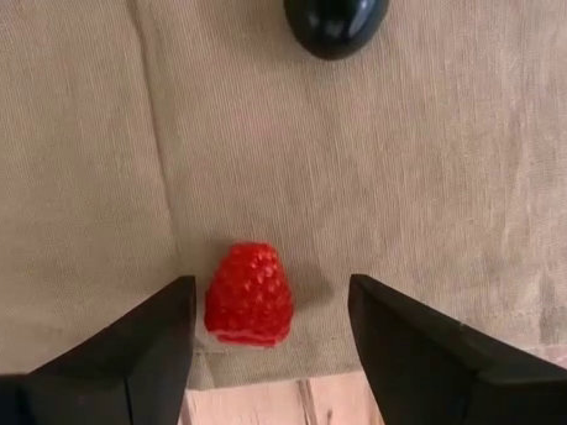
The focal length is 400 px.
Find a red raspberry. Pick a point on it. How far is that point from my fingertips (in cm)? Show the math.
Where the fingertips would meet: pixel (278, 291), depth ≈ 10.9 cm
Red raspberry: pixel (251, 294), depth ≈ 10.3 cm
Ahead = object depth - fingertip depth = 10.3 - 10.9 = -0.6 cm
Right of the fingertips ≈ -0.8 cm
Down from the fingertips ≈ 0.0 cm
Total distance = sqrt(ahead^2 + right^2 + down^2) = sqrt((-0.6)^2 + (-0.8)^2 + 0.0^2) = 1.0 cm
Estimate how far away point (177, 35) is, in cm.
10.6
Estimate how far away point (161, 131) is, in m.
0.11
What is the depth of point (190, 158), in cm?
11.2
